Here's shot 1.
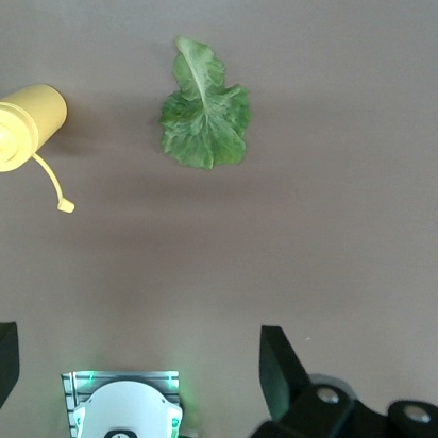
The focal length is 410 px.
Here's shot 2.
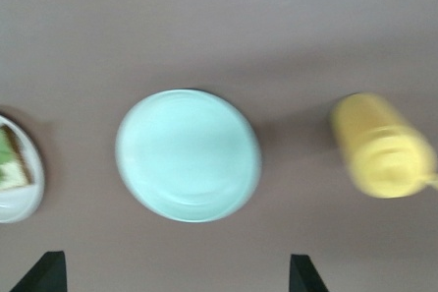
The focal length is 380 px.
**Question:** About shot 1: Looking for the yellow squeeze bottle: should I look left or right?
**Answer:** left

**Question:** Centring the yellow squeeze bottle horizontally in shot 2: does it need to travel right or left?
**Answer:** left

